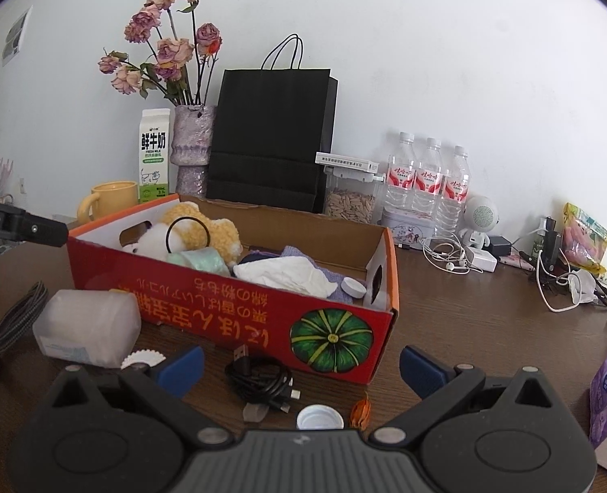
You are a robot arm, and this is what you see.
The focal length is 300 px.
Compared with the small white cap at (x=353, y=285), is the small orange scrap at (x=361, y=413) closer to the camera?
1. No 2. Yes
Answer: 2
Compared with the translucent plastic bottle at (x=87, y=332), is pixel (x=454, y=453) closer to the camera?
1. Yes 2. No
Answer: 1
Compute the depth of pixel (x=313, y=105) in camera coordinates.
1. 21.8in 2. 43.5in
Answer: 1
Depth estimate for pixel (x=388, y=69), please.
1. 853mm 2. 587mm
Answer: 2
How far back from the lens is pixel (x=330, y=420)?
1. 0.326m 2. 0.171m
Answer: 2
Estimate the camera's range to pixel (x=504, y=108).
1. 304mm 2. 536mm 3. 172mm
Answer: 2
